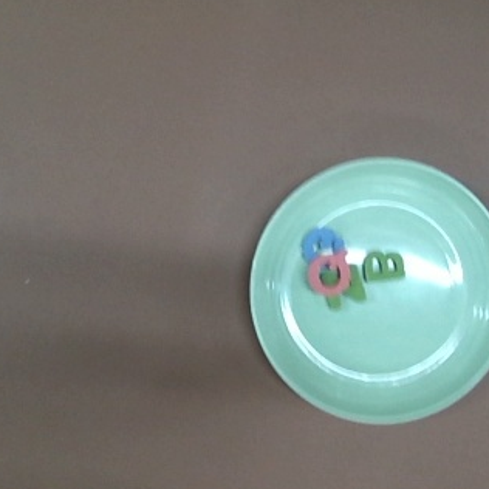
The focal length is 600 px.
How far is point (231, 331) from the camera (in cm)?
47.2
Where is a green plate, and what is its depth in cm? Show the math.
Position in the image: (381, 342)
Opposite edges: (382, 158), (382, 423)
Size in pixels = 423 - 158 = 265 px
True size ~ 20.0 cm
Distance = focal length * true size / size in pixels = 600 * 20.0 / 265 = 45.3 cm
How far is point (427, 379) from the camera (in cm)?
46.2
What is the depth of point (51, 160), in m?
0.47
